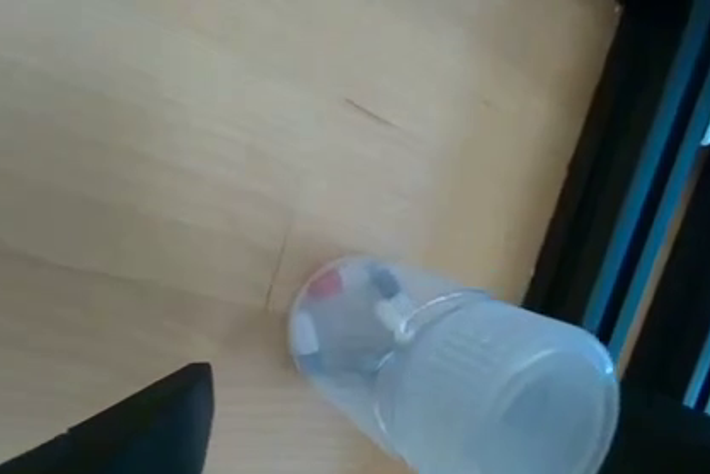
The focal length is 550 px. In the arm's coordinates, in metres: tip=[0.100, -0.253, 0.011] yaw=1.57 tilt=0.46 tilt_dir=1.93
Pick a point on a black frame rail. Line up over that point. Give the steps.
Black frame rail: at (634, 224)
Going straight down, the gripper lands at: (380, 395)
Offset right in the image ~ 0.076 m
Offset up in the image ~ 0.031 m
Image right, in the arm's axes = (cos(yaw), sin(yaw)) = (cos(1.57), sin(1.57)) = (0.001, 1.000)
Image up, in the arm's axes = (-sin(yaw), cos(yaw)) = (-1.000, 0.001)
Move = offset right * image right + offset up * image up = 0.076 * (0.001, 1.000) + 0.031 * (-1.000, 0.001) = (-0.031, 0.076) m
New position = tip + move = (0.100, -0.253) + (-0.031, 0.076) = (0.069, -0.177) m
Distance to move = sqrt((-0.031)**2 + 0.076**2) = 0.082 m
Lined up to begin with (within 0.02 m)? 0.082 >= 0.02, so no
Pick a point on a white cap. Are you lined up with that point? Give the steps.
White cap: at (463, 401)
Going straight down, the gripper lands at: (380, 395)
Offset right in the image ~ -0.002 m
Offset up in the image ~ 0.008 m
Image right, in the arm's axes = (cos(yaw), sin(yaw)) = (cos(1.57), sin(1.57)) = (0.001, 1.000)
Image up, in the arm's axes = (-sin(yaw), cos(yaw)) = (-1.000, 0.001)
Move = offset right * image right + offset up * image up = -0.002 * (0.001, 1.000) + 0.008 * (-1.000, 0.001) = (-0.008, -0.002) m
New position = tip + move = (0.100, -0.253) + (-0.008, -0.002) = (0.092, -0.255) m
Distance to move = sqrt((-0.008)**2 + (-0.002)**2) = 0.008 m
Lined up (within 0.02 m)? 0.008 < 0.02, so yes
